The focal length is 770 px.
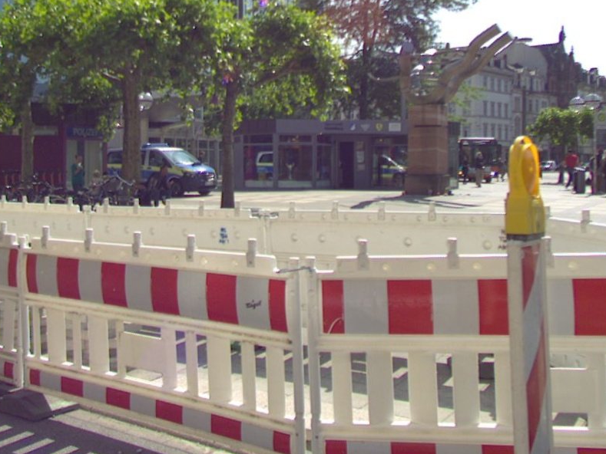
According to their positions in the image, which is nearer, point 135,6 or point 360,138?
point 135,6

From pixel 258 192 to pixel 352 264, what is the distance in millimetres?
28672

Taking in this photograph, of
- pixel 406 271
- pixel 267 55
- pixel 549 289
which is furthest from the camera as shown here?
pixel 267 55

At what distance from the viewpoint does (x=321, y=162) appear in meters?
36.5

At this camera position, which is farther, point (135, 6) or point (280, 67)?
point (280, 67)

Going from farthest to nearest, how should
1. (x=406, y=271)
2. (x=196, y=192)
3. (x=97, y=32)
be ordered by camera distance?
(x=196, y=192) → (x=97, y=32) → (x=406, y=271)

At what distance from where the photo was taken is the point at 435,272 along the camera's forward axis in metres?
6.04

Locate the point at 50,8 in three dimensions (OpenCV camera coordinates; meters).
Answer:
(-5.88, -4.97, 17.00)

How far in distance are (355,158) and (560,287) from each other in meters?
32.0

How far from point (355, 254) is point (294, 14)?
14.8m

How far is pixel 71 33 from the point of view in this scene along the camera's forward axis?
1503 centimetres

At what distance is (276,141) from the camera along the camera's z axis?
34340 mm

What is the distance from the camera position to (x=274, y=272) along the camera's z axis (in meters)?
6.70

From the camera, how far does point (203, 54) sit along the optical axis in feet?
60.6

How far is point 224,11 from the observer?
59.8ft

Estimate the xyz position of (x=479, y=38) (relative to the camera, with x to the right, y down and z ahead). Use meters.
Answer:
(5.88, -6.22, 26.73)

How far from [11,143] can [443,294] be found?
1804cm

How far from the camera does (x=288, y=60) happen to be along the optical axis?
2171 centimetres

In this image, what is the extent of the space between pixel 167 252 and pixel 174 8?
10678mm

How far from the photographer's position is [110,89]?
25083 mm

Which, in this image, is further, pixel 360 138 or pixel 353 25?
pixel 353 25

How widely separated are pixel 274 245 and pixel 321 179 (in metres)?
29.8

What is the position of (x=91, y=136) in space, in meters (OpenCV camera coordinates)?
(-7.08, -2.96, 25.03)
